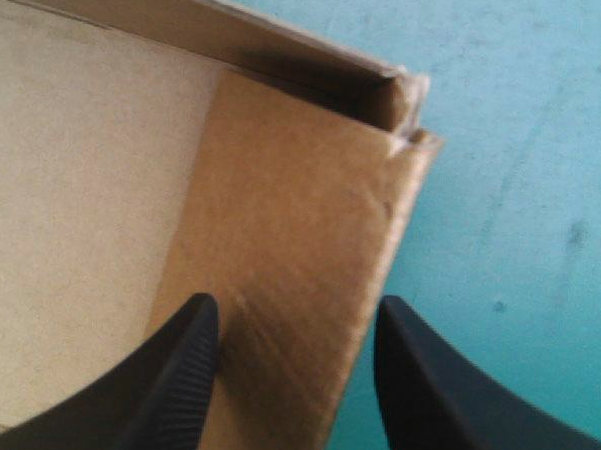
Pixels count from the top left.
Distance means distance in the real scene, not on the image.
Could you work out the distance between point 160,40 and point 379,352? They're about 13.0 cm apart.
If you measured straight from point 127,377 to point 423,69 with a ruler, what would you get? ~14.3 cm
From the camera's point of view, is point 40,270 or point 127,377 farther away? Point 40,270 lies farther out.
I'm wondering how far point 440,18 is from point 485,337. Straight line: 12.1 cm.
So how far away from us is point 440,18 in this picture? Looks like 17.1 cm.
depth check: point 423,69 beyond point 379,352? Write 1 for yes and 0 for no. 1
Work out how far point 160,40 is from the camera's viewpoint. Roughly 17.4 cm from the viewpoint.
